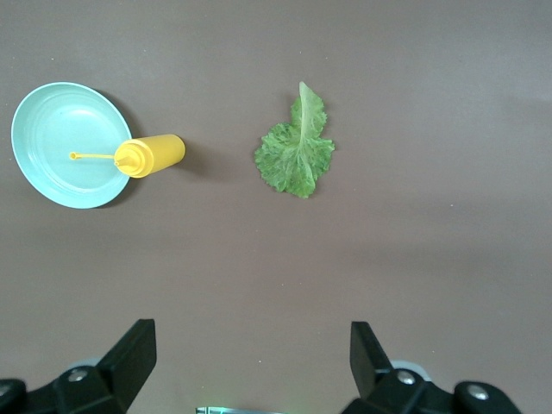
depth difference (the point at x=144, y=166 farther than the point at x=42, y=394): 30 cm
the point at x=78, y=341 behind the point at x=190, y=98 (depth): 13 cm
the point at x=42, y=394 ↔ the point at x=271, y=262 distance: 49 cm
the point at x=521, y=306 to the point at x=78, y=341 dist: 83 cm
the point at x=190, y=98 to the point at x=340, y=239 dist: 34 cm
